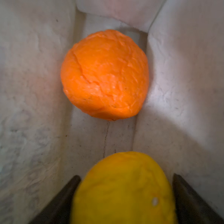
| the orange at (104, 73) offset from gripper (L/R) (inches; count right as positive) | -0.6 |
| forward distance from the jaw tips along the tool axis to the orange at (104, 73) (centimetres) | 3.3 |
